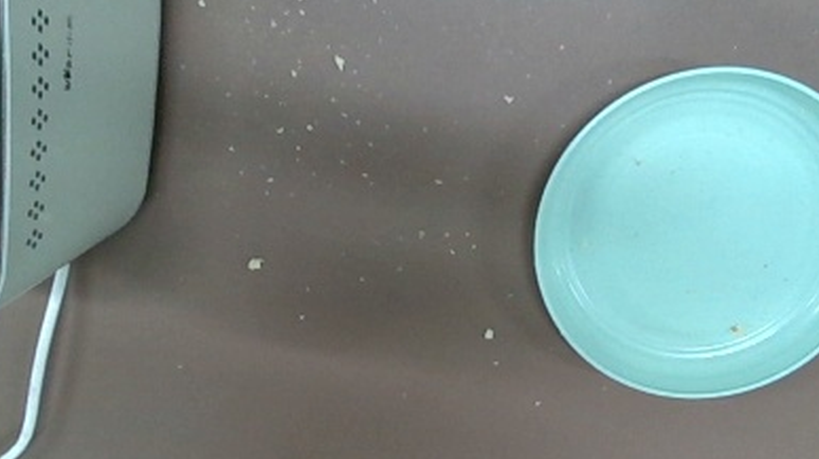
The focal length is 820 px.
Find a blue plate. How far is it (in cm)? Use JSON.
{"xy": [712, 212], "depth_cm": 48.1}
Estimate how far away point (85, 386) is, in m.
0.540
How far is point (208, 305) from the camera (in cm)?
51.8
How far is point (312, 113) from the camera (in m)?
0.475
